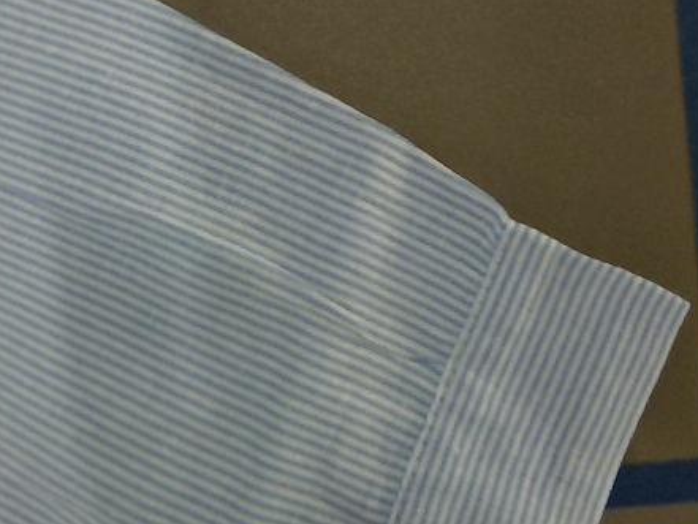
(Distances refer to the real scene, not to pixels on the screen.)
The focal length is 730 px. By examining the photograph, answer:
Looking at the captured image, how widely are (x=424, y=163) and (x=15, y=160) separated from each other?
9.2 cm

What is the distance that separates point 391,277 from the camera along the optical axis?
0.535 ft

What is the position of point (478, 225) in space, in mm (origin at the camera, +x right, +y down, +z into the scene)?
(29, -8, 160)

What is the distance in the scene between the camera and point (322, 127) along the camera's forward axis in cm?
16.1

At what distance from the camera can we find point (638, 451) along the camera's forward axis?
16.3 cm

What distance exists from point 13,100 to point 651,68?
14.2cm

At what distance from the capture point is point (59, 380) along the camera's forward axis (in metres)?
0.167

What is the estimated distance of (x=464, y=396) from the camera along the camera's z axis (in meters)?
0.163

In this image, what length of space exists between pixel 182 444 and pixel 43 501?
0.114 ft

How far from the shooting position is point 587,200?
0.160 meters

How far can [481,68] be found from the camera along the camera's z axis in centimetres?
15.9

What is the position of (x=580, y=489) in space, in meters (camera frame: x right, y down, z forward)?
(0.051, 0.050, 0.162)

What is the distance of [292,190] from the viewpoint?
16.3 cm

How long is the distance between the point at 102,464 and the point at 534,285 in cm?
10.4

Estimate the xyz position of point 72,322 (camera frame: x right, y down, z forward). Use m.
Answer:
(-0.062, 0.013, 0.167)

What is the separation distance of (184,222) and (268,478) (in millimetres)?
59

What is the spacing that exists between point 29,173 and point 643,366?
0.469 feet

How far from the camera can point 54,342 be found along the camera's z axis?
0.167 meters
